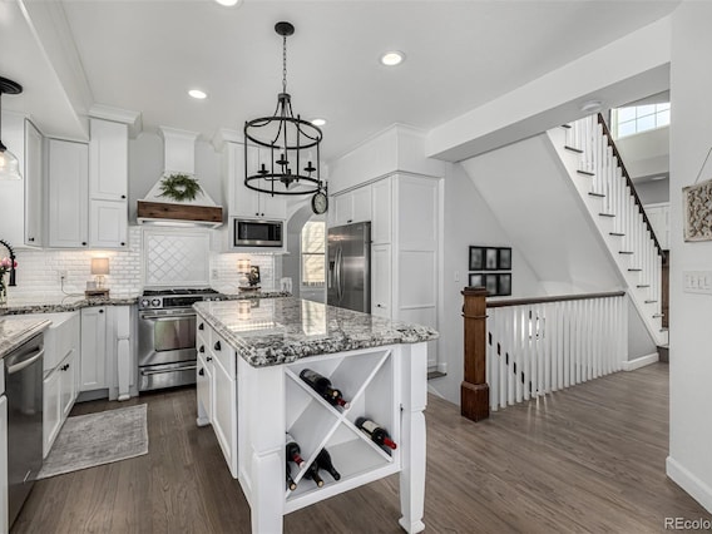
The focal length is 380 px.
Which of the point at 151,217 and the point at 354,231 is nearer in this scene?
the point at 151,217

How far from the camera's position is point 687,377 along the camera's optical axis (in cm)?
208

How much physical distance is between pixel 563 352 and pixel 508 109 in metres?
2.47

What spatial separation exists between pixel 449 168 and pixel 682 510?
11.2 feet

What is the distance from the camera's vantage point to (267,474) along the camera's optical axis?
4.47ft

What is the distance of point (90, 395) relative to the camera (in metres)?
3.40

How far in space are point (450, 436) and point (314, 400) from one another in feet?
4.71

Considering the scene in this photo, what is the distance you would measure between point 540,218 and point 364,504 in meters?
3.77

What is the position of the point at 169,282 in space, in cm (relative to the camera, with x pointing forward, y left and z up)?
(423, 212, -18)

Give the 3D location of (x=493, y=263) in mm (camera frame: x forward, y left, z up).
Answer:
(4900, -1759, 41)

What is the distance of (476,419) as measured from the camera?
3.00 meters

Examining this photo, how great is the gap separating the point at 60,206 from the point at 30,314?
115 cm

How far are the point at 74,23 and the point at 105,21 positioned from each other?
0.20 meters

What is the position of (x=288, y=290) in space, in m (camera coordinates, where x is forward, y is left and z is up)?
(4.72, 0.85, -0.29)

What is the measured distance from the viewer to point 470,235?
465 centimetres

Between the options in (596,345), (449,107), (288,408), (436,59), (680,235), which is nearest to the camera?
(288,408)

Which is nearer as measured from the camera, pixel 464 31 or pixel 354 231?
pixel 464 31

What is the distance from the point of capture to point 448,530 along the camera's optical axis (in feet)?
5.82

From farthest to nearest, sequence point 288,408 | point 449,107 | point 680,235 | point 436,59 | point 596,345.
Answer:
point 596,345 → point 449,107 → point 436,59 → point 680,235 → point 288,408

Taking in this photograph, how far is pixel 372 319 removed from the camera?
6.59 feet

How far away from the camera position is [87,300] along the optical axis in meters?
3.33

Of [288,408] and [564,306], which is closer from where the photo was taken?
[288,408]

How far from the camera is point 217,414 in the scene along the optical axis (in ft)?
7.07
